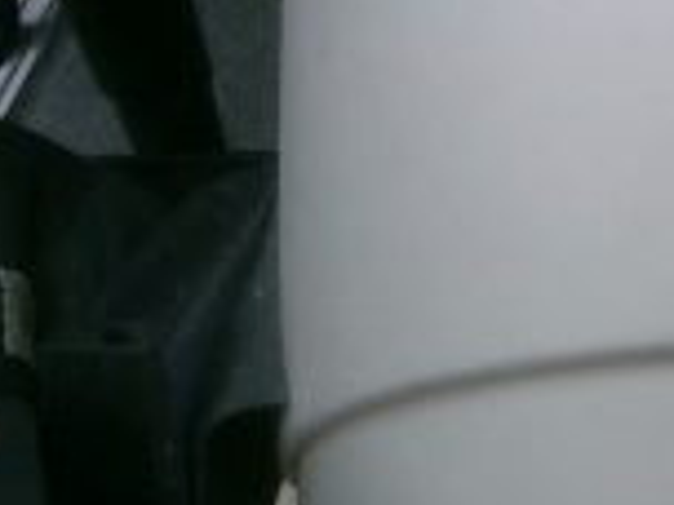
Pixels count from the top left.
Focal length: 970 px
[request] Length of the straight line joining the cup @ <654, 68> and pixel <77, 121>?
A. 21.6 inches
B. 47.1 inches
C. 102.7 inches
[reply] B
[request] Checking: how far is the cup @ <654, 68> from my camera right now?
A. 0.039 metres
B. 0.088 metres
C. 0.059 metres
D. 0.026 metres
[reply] C
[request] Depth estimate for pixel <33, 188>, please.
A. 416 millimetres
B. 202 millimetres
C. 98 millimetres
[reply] A
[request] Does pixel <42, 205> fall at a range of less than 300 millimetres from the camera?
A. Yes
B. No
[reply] B
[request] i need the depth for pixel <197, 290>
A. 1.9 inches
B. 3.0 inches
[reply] B
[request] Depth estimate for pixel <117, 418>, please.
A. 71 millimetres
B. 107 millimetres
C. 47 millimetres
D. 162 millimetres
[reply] A
